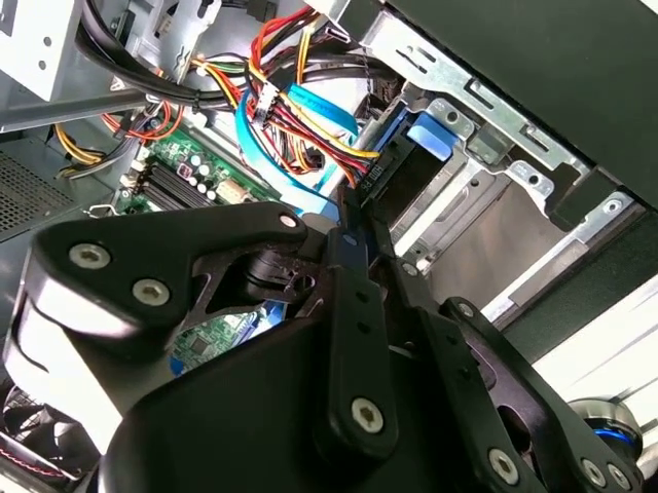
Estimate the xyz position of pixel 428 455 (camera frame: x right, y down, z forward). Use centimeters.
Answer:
(1.8, 3.8, 7.2)

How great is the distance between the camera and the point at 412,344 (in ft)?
0.325

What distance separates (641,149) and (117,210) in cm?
36.5

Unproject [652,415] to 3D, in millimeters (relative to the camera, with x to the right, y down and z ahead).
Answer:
(287, 151, 355)

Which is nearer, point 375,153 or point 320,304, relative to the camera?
point 320,304

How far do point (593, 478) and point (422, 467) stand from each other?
39 millimetres

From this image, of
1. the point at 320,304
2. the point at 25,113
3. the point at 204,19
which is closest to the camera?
the point at 320,304

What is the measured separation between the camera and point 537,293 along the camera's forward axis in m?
0.147

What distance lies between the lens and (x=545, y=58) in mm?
114

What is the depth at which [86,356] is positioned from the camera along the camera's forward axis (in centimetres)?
6.7

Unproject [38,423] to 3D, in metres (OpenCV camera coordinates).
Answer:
(-0.232, 0.144, 0.323)

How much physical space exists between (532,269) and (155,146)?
299 mm

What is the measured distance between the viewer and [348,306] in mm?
89

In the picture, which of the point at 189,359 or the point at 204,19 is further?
the point at 189,359

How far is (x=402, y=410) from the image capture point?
0.259 ft

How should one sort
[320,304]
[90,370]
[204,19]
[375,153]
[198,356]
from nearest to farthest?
[90,370], [320,304], [375,153], [204,19], [198,356]

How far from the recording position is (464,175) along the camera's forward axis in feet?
0.497

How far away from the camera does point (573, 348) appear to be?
0.346m

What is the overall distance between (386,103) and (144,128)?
0.641 feet

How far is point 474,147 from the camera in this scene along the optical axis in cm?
15.0

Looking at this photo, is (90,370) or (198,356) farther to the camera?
(198,356)

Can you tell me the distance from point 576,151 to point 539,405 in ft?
0.264

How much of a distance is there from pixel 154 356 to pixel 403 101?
12.2 centimetres
